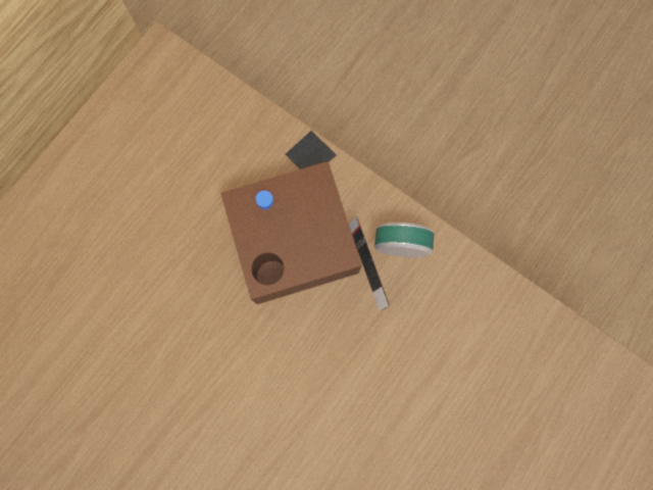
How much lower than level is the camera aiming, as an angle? 79°.
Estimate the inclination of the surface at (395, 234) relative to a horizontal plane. 25°.
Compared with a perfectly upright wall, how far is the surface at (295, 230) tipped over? 90°.
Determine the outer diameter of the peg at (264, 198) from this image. 0.02 meters.
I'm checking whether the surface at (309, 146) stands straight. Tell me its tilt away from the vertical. 90°.
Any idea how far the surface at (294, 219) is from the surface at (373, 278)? 0.15 meters.
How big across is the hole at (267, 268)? 0.05 meters.
